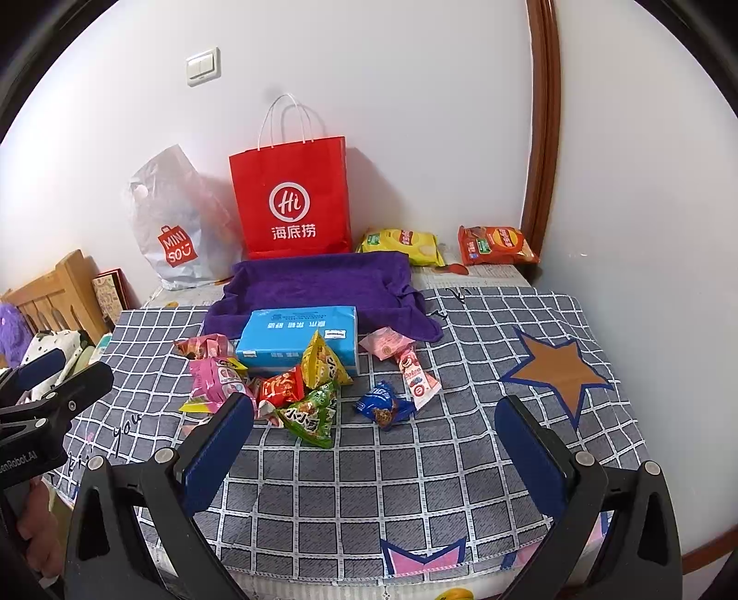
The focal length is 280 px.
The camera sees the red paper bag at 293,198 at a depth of 51.2 centimetres.
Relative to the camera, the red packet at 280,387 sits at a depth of 29.4 centimetres.
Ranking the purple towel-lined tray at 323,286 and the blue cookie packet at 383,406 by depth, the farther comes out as the purple towel-lined tray.
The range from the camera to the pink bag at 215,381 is 28.1 centimetres.
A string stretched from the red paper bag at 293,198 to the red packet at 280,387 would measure 38.1 centimetres.
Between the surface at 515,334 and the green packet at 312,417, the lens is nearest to the green packet at 312,417.
